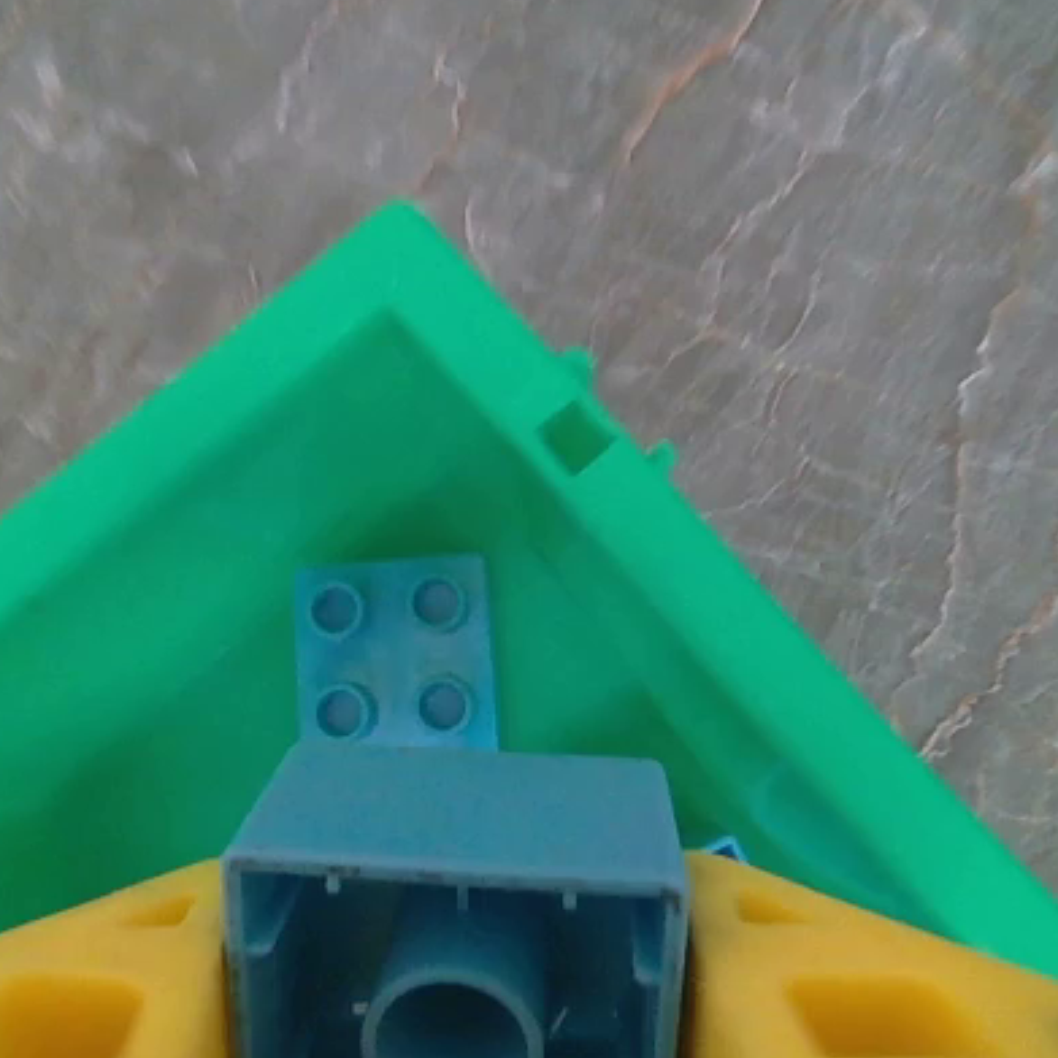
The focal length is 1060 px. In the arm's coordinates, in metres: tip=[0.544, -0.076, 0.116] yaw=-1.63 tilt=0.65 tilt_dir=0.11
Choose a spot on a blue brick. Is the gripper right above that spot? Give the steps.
Blue brick: at (453, 953)
Spot straight below the gripper: (472, 908)
Gap right in the image ≈ 0.001 m
Gap up in the image ≈ 0.001 m
Image right, in the arm's axes = (cos(yaw), sin(yaw)) = (cos(-1.63), sin(-1.63)) = (-0.059, -0.998)
Image up, in the arm's axes = (-sin(yaw), cos(yaw)) = (0.998, -0.059)
Move = gap right × image right + gap up × image up = 0.001 × (-0.059, -0.998) + 0.001 × (0.998, -0.059) = (0.001, -0.001) m
Target = tip + move = (0.544, -0.076) + (0.001, -0.001) = (0.545, -0.077) m
Distance to move = √(0.001² + (-0.001)²) = 0.001 m
Lined up (within 0.02 m)? 0.001 < 0.02, so yes
